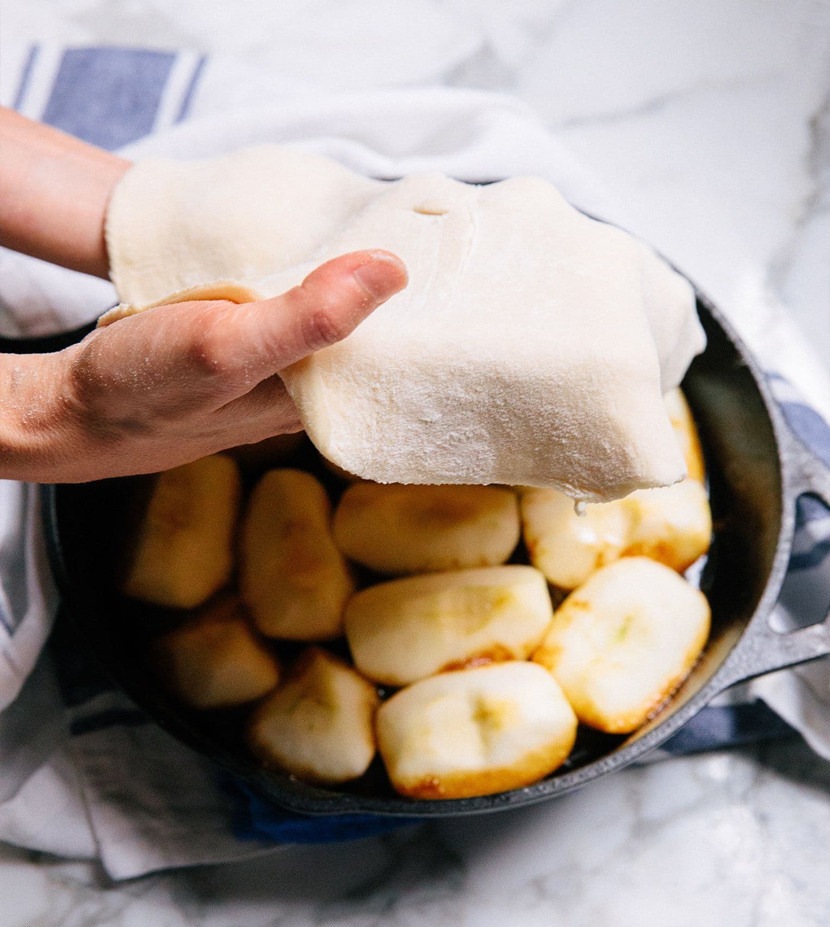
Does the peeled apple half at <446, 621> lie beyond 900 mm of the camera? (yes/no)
no
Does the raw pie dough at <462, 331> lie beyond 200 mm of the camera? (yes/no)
yes
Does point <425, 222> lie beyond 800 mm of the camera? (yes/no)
no
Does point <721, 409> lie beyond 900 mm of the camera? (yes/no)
no
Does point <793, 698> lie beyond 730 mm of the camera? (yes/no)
no
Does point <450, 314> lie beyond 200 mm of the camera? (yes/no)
yes
